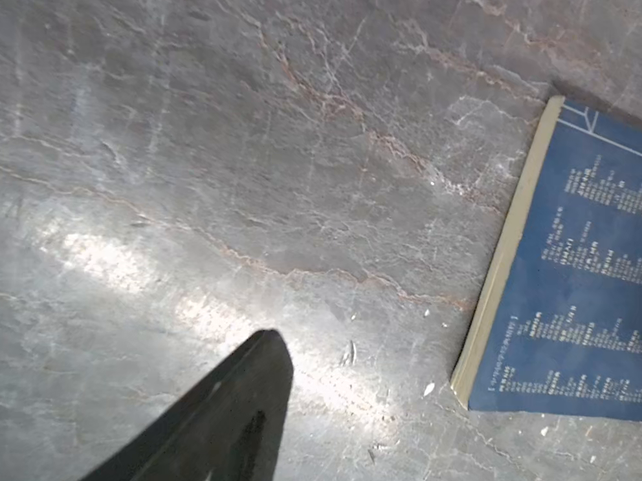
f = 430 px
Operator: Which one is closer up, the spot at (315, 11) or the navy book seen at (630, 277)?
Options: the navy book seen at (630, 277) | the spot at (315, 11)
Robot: the spot at (315, 11)
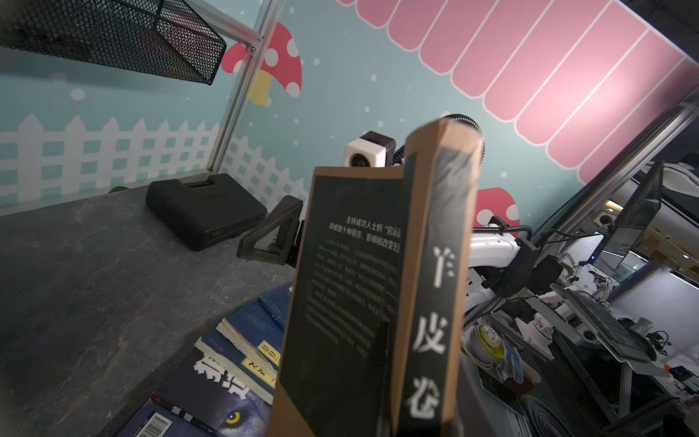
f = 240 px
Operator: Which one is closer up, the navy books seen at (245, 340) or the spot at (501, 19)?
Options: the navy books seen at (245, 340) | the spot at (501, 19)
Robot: the navy books seen at (245, 340)
